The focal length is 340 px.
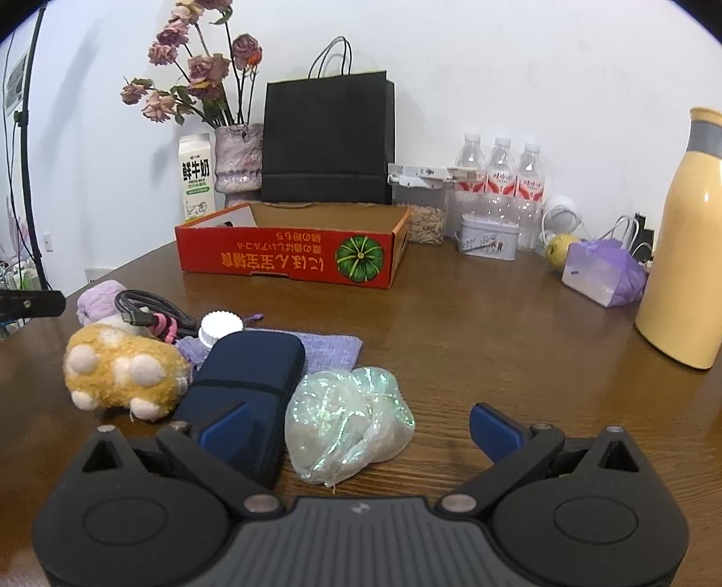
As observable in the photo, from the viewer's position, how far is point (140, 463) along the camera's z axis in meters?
0.060

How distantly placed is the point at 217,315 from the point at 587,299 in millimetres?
473

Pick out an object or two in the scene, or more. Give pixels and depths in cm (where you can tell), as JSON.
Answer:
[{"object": "yellow flask", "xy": [686, 253]}, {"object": "white bottle cap", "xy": [221, 328], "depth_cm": 26.0}, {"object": "black paper bag", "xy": [330, 140], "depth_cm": 54.1}, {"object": "lilac cloth", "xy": [334, 348], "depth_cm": 27.1}, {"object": "navy case", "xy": [248, 384], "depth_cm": 19.4}, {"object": "open red cardboard box", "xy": [289, 260], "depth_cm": 40.9}]

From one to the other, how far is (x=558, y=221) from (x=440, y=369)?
0.481 meters

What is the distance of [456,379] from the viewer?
0.835ft

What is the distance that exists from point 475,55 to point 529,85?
12.5 centimetres

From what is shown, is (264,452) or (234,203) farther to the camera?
(234,203)

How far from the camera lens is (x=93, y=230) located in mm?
902

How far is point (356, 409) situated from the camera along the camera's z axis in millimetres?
154

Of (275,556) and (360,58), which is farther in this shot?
(360,58)

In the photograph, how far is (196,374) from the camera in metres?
0.218

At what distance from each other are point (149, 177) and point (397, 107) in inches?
28.50

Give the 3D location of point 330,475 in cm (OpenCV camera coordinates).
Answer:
(-1.6, 7.4, 15.3)

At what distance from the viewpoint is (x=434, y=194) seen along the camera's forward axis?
551 mm

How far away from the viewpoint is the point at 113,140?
72.5 cm

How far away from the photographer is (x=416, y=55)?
1.673 feet

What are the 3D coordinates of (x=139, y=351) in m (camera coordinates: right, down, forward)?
(-0.145, 0.017, 0.183)

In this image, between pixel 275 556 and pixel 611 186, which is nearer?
pixel 275 556
